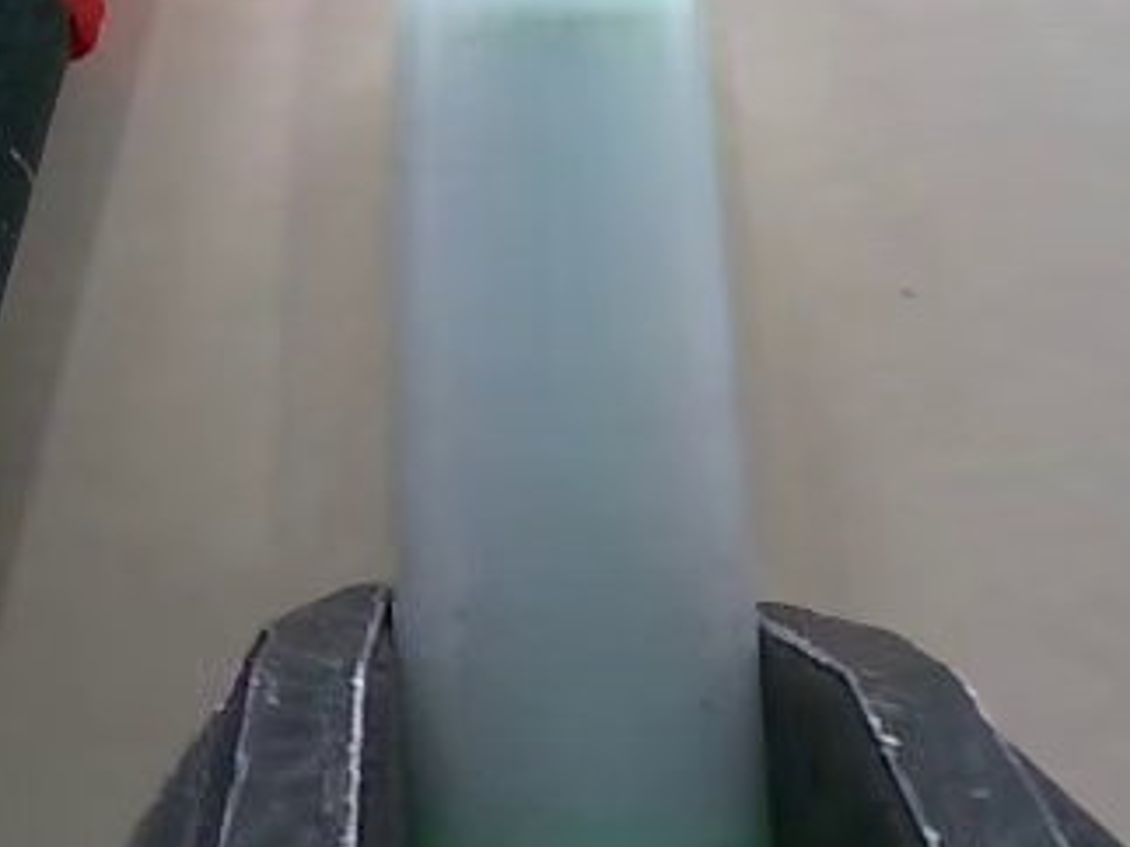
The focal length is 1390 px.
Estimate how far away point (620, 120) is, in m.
0.097
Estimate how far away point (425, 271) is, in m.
0.094
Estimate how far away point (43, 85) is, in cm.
10.6
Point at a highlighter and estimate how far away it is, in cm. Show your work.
Location: (547, 421)
Edges: (396, 627), (757, 623)
Span in pixels = sqrt((757 - 396)^2 + (627 - 623)^2) = 361 px
True span: about 2.3 cm
Distance = focal length * true span / span in pixels = 1390 * 2.3 / 361 = 8.9 cm
